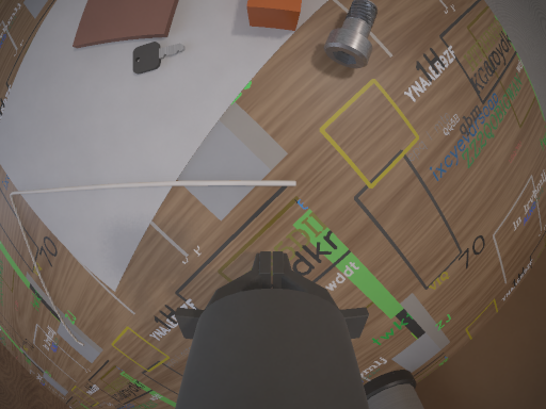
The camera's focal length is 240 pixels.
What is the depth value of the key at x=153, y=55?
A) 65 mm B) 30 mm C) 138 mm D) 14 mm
C
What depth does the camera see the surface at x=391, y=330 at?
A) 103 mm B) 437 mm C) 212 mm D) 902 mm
C
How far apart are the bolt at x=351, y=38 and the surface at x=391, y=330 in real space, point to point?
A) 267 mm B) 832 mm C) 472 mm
A
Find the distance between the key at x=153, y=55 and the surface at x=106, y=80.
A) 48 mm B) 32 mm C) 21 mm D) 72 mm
A
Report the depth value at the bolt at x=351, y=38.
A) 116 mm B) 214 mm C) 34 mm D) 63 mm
A
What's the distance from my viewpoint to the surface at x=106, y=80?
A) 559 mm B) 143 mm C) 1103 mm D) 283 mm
B
